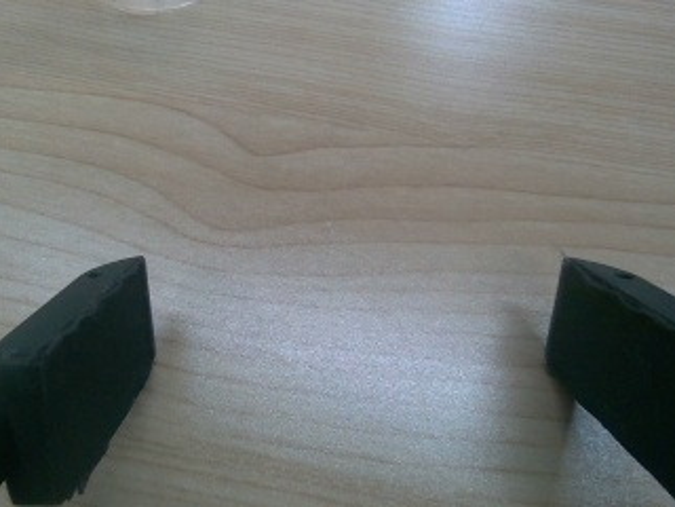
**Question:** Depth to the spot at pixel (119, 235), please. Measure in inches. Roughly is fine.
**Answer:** Depth: 4 in.

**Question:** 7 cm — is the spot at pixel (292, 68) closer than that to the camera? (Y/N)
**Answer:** N

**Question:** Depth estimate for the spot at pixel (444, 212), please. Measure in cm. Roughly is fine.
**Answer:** 12 cm, roughly.

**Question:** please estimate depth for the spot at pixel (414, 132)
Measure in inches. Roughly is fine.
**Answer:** 5 in, roughly.

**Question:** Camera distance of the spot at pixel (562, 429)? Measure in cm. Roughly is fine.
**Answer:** Its depth is about 10 cm.

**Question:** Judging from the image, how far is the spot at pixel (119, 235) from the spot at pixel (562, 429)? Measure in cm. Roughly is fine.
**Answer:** 11 cm

